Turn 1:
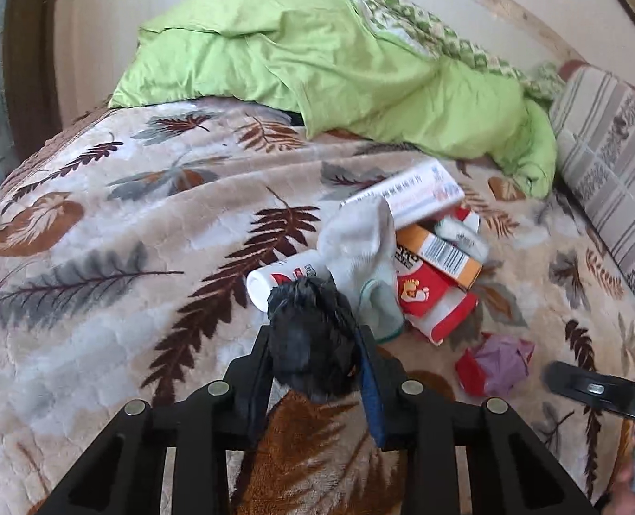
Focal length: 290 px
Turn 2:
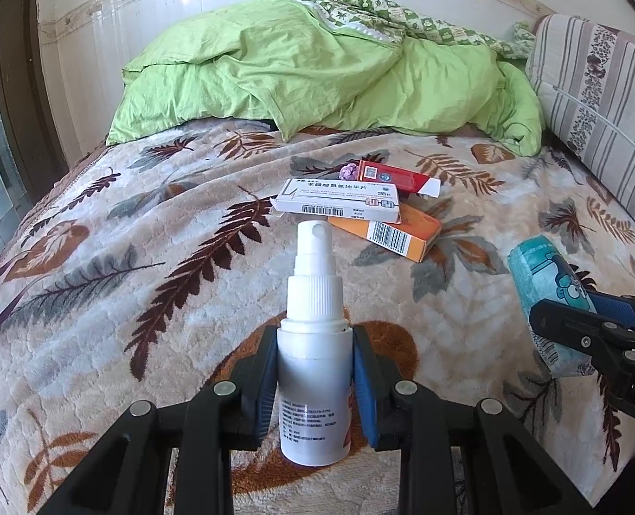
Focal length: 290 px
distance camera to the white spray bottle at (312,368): 9.4 cm
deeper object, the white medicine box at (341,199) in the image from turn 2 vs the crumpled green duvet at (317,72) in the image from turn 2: the crumpled green duvet
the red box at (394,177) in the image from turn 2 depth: 27.5 cm
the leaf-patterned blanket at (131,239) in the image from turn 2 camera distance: 24.7 cm
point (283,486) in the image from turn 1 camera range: 11.1 cm
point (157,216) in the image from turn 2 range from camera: 26.9 cm
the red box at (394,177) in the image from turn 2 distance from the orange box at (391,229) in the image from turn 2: 6.7 cm
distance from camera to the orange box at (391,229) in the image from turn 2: 24.4 cm
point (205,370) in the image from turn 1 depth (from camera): 15.2 cm
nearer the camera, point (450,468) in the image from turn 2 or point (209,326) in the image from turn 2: point (450,468) in the image from turn 2
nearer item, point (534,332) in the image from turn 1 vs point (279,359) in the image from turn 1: point (279,359) in the image from turn 1
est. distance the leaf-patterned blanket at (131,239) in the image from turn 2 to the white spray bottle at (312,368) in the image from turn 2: 24.9 cm
